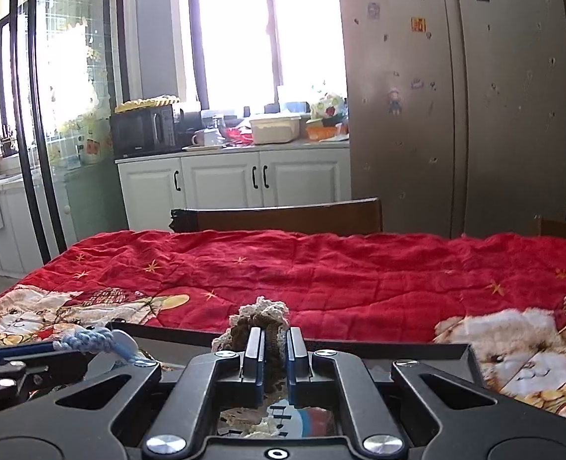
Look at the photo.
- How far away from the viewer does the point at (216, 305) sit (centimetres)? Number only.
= 41.0
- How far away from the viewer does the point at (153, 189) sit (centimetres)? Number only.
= 202.6
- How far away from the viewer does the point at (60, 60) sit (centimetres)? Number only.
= 168.6
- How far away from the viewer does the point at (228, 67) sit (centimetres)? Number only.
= 219.1
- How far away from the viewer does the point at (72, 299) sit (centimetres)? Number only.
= 44.0
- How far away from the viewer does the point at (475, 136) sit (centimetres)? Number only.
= 119.8
